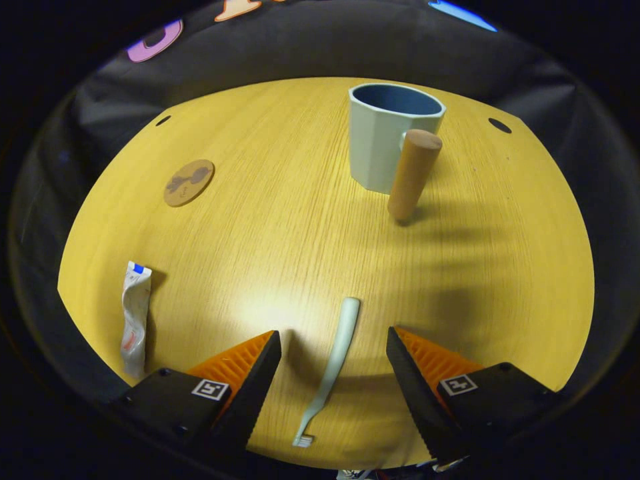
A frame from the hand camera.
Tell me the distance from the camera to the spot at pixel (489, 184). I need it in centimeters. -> Around 19.5 cm
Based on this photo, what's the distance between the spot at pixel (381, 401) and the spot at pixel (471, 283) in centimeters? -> Around 14.0 cm
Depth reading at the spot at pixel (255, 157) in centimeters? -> Around 24.8 cm
